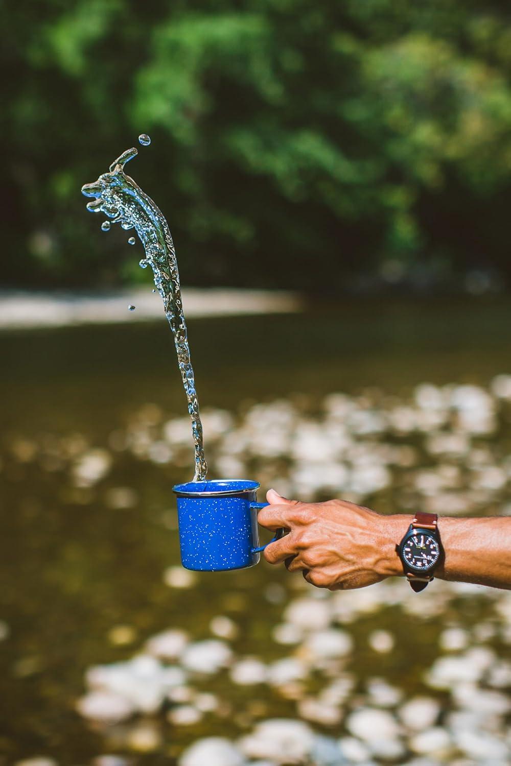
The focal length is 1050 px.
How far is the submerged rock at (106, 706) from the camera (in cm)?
352.5
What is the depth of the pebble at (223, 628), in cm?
416.8
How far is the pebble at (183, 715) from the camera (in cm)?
344.5
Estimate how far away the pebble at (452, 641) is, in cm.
402.7
